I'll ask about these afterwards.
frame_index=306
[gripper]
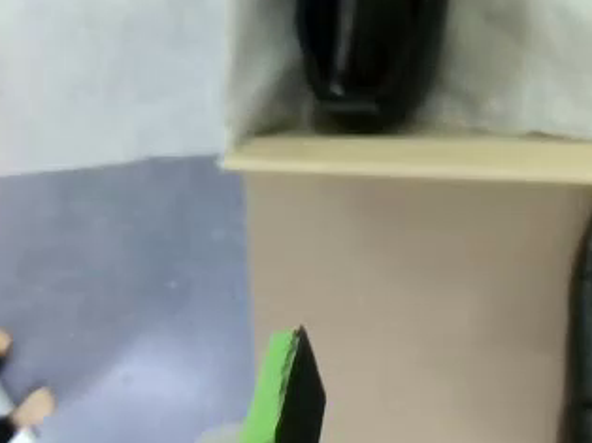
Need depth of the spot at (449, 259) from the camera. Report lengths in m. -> 0.405 meters.
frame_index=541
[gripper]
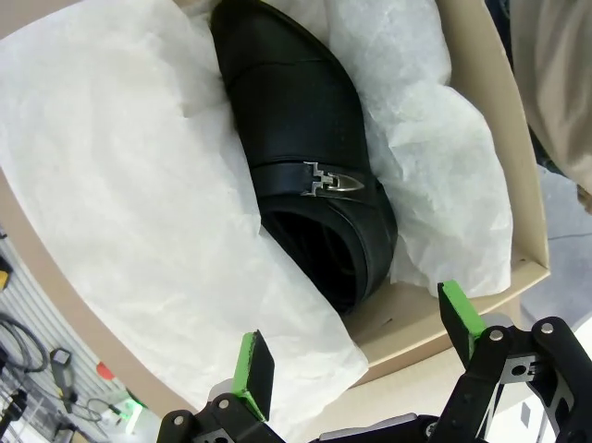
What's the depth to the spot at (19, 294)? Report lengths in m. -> 0.521 meters.
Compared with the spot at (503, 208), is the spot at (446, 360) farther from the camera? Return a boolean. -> True
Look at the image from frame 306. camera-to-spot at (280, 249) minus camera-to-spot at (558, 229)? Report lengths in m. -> 0.060 meters.
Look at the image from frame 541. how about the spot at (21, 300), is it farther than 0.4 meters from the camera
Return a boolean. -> True
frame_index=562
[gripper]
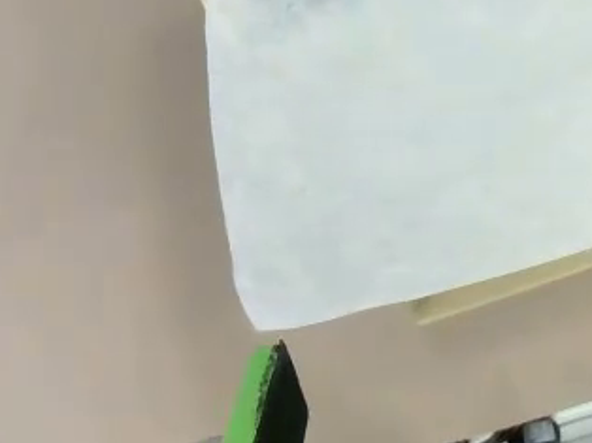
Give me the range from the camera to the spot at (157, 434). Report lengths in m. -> 0.532 meters.
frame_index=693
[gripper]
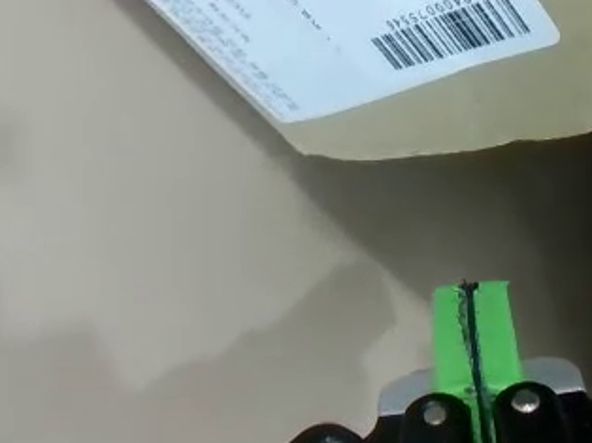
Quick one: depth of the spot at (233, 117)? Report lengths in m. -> 0.168 meters.
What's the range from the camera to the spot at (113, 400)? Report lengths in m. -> 0.154 meters.
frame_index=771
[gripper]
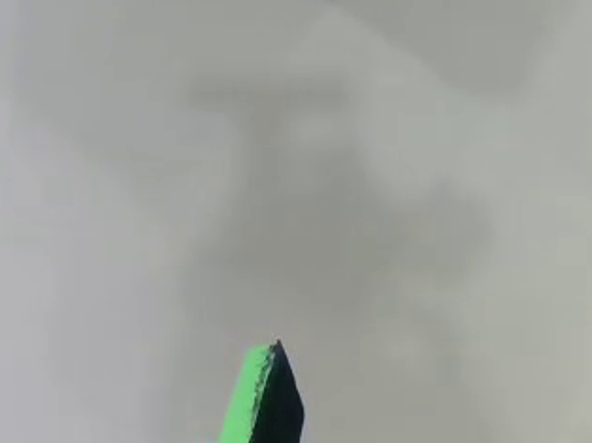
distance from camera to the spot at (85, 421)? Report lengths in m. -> 0.379 meters.
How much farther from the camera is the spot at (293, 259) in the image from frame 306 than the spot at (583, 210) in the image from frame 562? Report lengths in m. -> 0.200 meters.
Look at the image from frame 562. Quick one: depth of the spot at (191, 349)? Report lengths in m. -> 0.480 meters.
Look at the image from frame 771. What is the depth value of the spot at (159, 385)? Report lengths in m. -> 0.375 meters.
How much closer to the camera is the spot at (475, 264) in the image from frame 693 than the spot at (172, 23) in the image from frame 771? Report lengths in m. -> 0.139 meters.
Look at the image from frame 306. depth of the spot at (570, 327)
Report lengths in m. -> 0.356 meters.
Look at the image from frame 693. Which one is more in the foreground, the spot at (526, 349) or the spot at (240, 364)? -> The spot at (240, 364).
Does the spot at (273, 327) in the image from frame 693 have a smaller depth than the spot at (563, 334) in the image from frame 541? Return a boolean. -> False
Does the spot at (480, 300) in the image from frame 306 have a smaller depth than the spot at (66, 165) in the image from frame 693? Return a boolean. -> False
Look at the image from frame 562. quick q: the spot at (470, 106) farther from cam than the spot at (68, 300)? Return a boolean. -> False
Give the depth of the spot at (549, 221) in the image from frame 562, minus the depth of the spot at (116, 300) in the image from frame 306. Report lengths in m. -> -1.394 meters.
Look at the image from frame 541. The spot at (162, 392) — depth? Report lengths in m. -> 0.446 meters.
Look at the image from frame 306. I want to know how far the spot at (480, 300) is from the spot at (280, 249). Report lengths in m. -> 0.131 meters.
